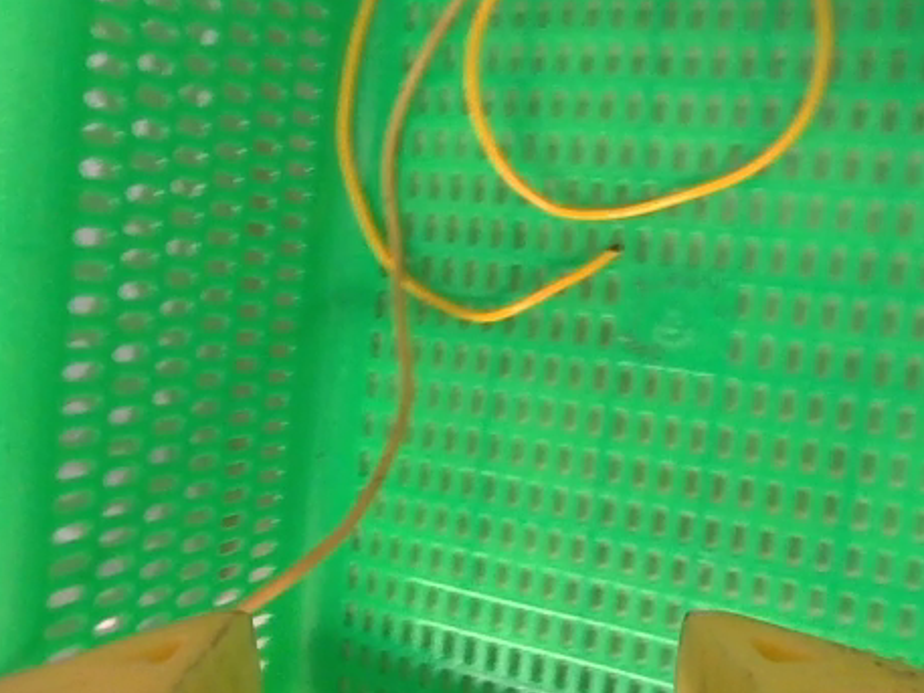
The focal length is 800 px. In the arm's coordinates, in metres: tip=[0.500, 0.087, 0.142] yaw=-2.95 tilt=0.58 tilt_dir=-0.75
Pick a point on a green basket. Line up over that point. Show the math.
Green basket: at (815, 413)
Where the gripper would land: (631, 487)
Offset right in the picture ≈ 0.044 m
Offset up in the picture ≈ 0.021 m
Picture right, in the arm's axes = (cos(yaw), sin(yaw)) = (cos(-2.95), sin(-2.95)) = (-0.982, -0.190)
Picture up, in the arm's axes = (-sin(yaw), cos(yaw)) = (0.190, -0.982)
Move = offset right × picture right + offset up × picture up = 0.044 × (-0.982, -0.190) + 0.021 × (0.190, -0.982) = (-0.039, -0.029) m
Goal = tip + move = (0.500, 0.087) + (-0.039, -0.029) = (0.461, 0.058) m
Length of the move = √((-0.039)² + (-0.029)²) = 0.049 m
Lined up already (within 0.02 m)? 0.049 ≥ 0.02, so no
